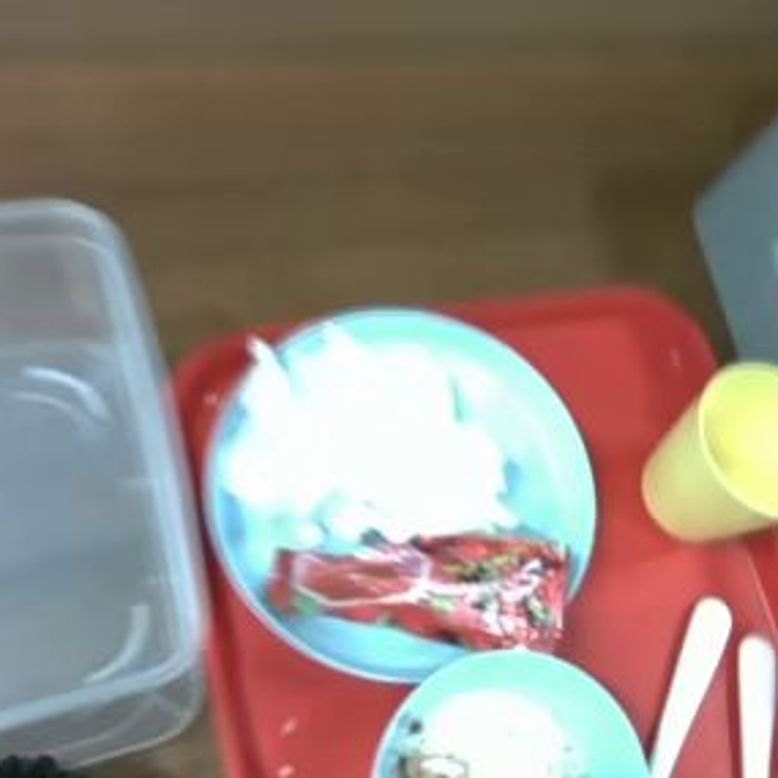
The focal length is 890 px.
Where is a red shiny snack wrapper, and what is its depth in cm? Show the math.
Location: (468, 591)
Opposite edges: (268, 584), (566, 595)
Apparent span = sqrt((566 - 268)**2 + (595 - 584)**2) = 298 px
True span ~ 13.5 cm
Distance from the camera = focal length * true span / apparent span = 890 * 13.5 / 298 = 40.3 cm
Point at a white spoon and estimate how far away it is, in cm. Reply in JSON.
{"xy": [711, 621], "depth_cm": 45.8}
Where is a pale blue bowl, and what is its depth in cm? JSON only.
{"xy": [536, 675], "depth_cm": 39.2}
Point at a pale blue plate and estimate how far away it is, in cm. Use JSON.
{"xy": [511, 399], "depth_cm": 46.6}
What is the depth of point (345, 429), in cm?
43.3
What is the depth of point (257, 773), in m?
0.375
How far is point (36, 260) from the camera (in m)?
0.346
